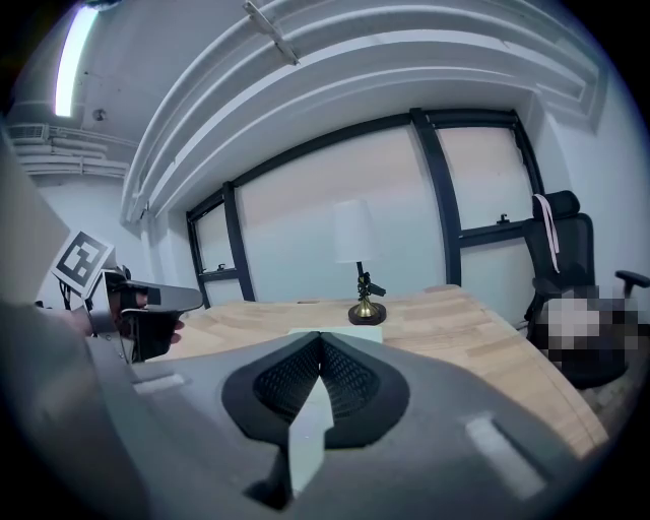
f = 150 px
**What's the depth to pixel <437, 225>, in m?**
0.794 metres, roughly.

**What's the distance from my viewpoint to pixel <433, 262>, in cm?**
The camera is 83.0 centimetres from pixel <433, 262>.

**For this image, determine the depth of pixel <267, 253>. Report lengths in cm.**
It's 123.6 centimetres away.

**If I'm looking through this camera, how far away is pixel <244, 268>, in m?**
It's 1.315 metres away.

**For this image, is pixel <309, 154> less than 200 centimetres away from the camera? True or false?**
true

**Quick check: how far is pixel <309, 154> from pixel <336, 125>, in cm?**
It's about 28.4 centimetres.

